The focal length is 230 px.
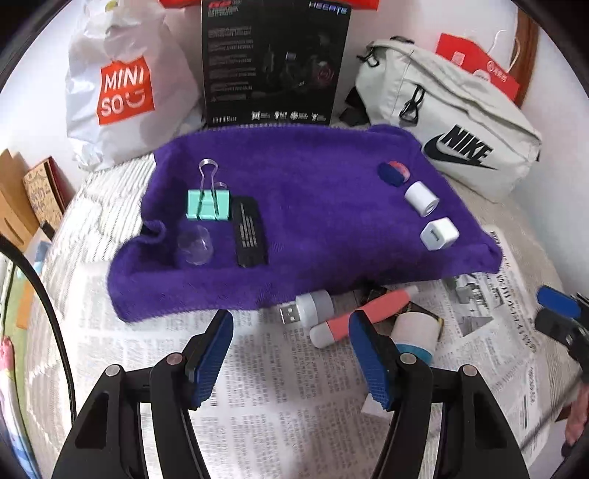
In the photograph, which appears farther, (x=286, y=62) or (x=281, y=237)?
(x=286, y=62)

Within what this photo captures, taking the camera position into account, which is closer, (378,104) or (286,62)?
(286,62)

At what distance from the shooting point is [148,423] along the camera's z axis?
10.1 centimetres

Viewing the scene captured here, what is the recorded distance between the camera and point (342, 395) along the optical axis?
129 millimetres

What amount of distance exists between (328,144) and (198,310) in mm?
250

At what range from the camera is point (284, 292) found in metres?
0.15

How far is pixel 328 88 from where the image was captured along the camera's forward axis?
28.6 centimetres

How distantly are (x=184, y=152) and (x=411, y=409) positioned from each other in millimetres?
294

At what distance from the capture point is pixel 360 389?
0.13 metres

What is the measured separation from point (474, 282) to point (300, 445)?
231mm

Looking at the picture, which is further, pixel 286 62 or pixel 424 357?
pixel 286 62

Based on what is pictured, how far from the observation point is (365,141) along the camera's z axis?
0.27 meters

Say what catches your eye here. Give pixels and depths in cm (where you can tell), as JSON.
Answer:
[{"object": "white charger", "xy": [439, 233], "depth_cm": 18.3}, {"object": "pale Nike bag", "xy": [460, 121], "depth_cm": 22.5}, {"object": "Miniso bag", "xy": [121, 92]}, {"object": "purple towel", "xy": [312, 221], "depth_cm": 20.7}, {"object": "teal binder clip", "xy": [208, 205], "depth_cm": 19.4}, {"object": "USB light", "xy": [312, 305], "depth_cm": 14.4}]

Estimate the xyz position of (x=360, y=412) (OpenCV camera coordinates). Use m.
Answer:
(0.047, 0.107, 0.122)

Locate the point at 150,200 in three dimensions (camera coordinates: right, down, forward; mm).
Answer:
(-123, -48, 165)

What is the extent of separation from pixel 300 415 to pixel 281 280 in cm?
9.2

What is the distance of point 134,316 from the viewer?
141 mm

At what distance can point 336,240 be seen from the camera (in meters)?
0.20
